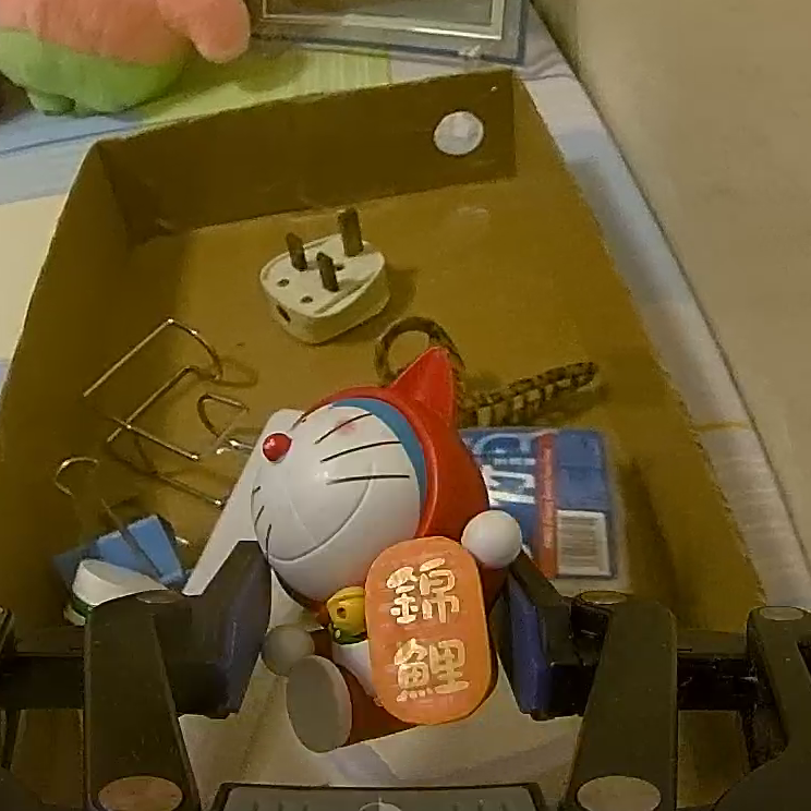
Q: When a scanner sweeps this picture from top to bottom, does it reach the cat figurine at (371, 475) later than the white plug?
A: yes
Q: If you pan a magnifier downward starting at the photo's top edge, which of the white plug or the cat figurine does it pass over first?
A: the white plug
